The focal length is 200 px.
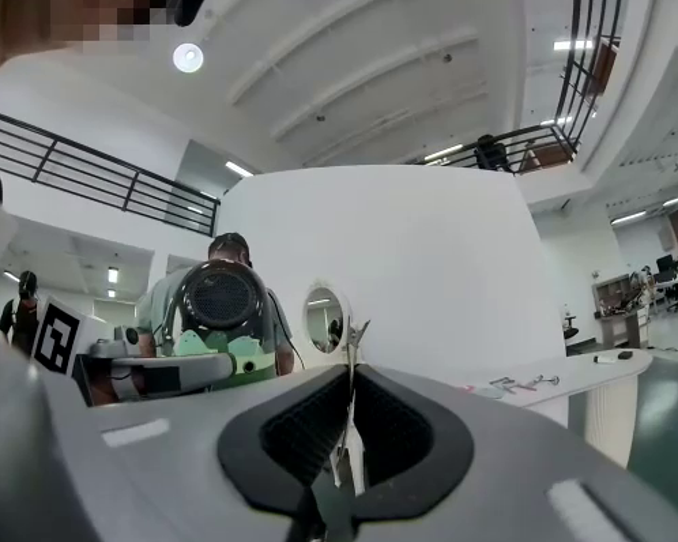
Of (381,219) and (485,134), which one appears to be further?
(485,134)

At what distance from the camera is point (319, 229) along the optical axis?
80.70 inches

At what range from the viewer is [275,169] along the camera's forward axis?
554.1 centimetres

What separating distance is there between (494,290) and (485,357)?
44.1cm

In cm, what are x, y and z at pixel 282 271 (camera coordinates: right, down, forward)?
(-62.2, 0.7, 223.7)

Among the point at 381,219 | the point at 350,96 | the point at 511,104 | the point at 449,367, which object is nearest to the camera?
the point at 449,367

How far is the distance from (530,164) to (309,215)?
3.695m

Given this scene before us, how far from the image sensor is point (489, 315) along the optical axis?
3.653 feet

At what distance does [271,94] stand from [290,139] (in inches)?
57.24

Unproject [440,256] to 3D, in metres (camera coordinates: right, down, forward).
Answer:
(0.723, -0.104, 1.364)

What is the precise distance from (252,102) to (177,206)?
320.2 centimetres

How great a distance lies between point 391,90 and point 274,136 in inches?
131.12

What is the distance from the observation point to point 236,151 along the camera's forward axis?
14.708ft

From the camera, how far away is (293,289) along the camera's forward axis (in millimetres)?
2094

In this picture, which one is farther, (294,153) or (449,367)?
(294,153)

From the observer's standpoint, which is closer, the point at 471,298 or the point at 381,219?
the point at 471,298

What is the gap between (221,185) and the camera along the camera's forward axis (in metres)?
5.567

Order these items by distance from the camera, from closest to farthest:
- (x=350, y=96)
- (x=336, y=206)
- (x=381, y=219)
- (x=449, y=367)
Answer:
1. (x=449, y=367)
2. (x=381, y=219)
3. (x=336, y=206)
4. (x=350, y=96)

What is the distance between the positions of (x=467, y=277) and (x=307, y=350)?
1470 millimetres

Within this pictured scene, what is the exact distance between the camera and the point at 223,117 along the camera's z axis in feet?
13.214

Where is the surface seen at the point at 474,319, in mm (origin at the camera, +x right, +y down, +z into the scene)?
(881, 319, 1162)

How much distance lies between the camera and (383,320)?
1519 mm

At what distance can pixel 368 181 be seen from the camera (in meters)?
1.827
